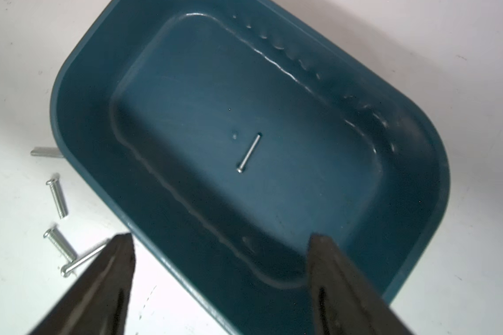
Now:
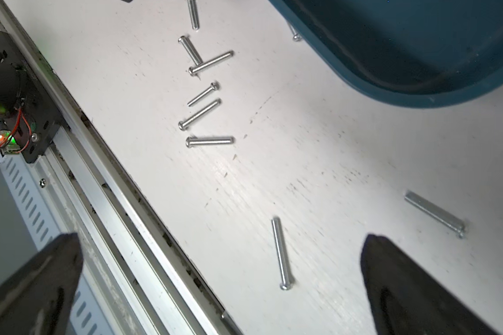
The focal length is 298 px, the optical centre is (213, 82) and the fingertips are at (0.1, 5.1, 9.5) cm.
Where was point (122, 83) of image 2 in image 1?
out of view
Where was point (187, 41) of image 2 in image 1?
[55, 234]
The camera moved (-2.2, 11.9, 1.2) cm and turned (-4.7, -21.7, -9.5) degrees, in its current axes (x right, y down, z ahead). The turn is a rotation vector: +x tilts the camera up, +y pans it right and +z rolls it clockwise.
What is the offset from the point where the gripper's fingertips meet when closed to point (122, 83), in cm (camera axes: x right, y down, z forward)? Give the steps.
Same point in image 1: out of view, so can't triangulate
Depth by eye ≈ 32.0 cm
Right of the camera = (x - centre x) * depth / focal length = (122 - 213) * 32.0 / 298 = -9.8 cm
Down from the camera = (y - centre y) * depth / focal length = (83 - 82) * 32.0 / 298 = 0.1 cm
Offset = (right, down, depth) - fingertips = (-9.8, 0.1, 32.0) - (0.1, 5.1, 9.5) = (-9.9, -5.0, 22.5) cm
Would closing now pinch that exact spot? no
